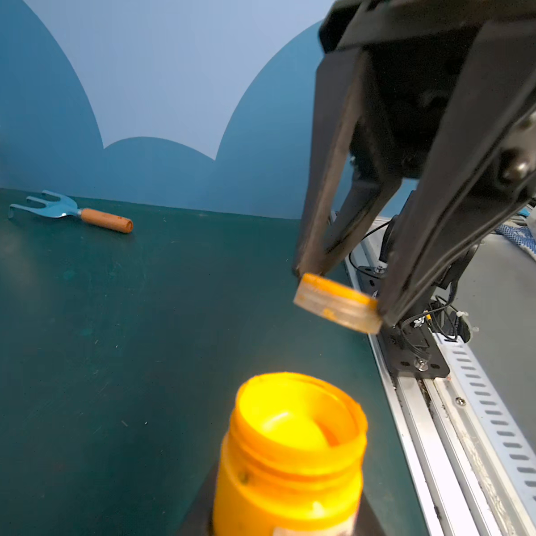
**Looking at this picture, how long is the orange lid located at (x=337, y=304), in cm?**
Based on the photo, the length of the orange lid located at (x=337, y=304) is estimated at 3.2 centimetres.

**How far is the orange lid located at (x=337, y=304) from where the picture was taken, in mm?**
Along the camera's viewing axis, the orange lid located at (x=337, y=304) is 108 millimetres out.

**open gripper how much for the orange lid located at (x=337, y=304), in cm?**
The estimated width of the orange lid located at (x=337, y=304) is 1.3 centimetres.

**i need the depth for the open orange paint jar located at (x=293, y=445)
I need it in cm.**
Looking through the camera, the open orange paint jar located at (x=293, y=445) is about 6.2 centimetres away.

